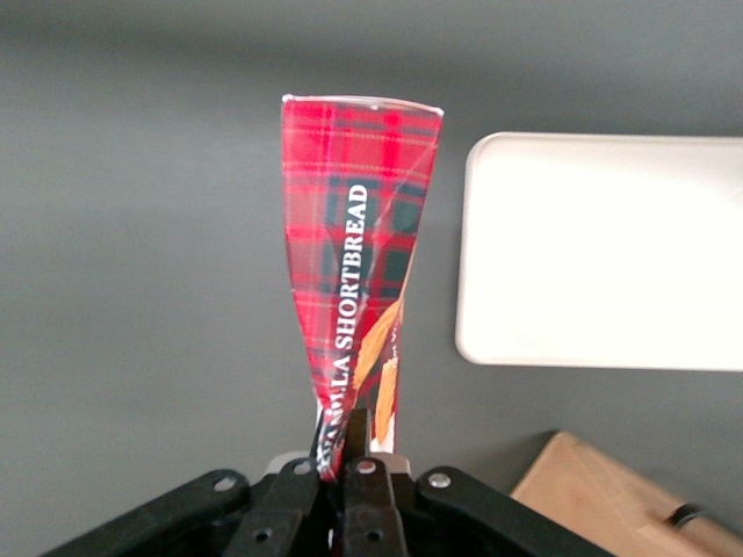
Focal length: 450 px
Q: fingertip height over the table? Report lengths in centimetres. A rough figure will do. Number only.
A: 37
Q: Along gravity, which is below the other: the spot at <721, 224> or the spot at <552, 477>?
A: spot at <721, 224>
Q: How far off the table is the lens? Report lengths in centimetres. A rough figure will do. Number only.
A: 52
